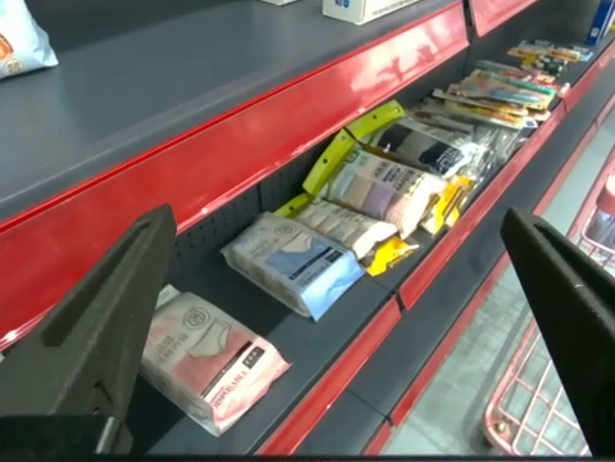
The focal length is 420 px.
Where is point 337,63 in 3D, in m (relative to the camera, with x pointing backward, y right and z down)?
(-0.264, 0.019, -0.104)

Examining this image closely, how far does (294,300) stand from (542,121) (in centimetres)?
83.9

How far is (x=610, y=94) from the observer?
1956 millimetres

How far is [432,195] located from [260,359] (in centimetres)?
40.9

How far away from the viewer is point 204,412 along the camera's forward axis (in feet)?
1.610

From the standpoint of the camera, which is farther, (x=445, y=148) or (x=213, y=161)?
(x=445, y=148)

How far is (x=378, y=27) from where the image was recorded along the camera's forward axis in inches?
11.57

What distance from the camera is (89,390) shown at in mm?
78

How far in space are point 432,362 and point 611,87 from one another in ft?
5.988

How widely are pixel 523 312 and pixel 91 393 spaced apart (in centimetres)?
135.4

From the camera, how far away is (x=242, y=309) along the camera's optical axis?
0.632 m

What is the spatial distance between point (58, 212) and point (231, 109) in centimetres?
9.4

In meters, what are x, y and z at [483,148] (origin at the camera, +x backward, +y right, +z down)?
(-0.810, 0.337, -0.158)

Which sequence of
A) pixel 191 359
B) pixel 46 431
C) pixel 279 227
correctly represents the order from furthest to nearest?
pixel 279 227 → pixel 191 359 → pixel 46 431

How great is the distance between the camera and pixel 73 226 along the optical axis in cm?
16.9

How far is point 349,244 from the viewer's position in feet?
2.214

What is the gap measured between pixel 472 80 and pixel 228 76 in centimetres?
109.8

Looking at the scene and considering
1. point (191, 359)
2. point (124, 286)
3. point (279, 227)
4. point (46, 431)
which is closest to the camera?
point (46, 431)

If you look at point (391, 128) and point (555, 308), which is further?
point (391, 128)

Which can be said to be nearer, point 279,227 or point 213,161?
point 213,161

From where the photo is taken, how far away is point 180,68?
0.804ft

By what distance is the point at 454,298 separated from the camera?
44.49 inches

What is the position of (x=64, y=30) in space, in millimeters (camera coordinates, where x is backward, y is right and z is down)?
(-321, -184, -152)
